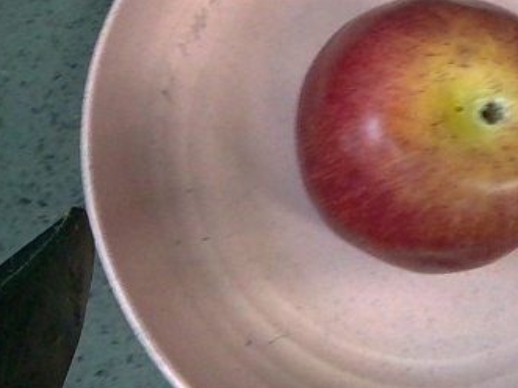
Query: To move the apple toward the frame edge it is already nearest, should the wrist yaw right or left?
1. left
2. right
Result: 1
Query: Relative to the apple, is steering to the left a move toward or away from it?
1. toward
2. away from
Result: 2
